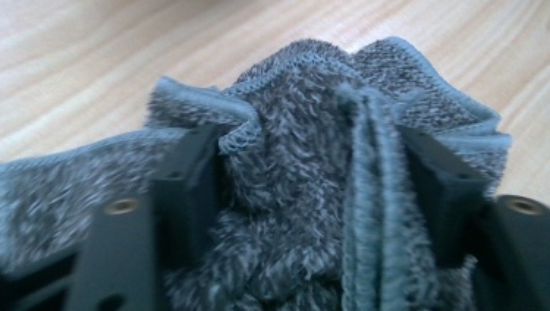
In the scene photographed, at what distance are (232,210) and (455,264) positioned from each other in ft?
0.199

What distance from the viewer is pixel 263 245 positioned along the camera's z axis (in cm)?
8.9

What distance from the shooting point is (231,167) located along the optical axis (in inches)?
3.67

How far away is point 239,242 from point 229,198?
1.3 centimetres

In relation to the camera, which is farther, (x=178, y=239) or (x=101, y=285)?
(x=178, y=239)

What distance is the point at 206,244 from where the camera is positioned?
8.6 cm

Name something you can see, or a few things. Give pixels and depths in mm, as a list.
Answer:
- cloth (297,184): 93 mm

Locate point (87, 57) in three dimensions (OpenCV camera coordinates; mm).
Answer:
(-76, -40, 131)

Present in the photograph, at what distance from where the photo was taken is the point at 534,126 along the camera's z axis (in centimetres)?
14.7

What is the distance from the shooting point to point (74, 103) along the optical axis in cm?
12.4

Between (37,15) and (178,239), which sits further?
(37,15)

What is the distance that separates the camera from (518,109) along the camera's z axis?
0.149m

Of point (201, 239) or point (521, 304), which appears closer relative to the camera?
point (521, 304)

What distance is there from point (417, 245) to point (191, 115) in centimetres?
7.8

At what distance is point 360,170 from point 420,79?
0.199 feet

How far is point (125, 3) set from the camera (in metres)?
0.143

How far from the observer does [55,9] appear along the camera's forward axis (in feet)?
0.449

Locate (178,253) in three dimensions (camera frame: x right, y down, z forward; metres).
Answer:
(-0.024, 0.024, 0.079)
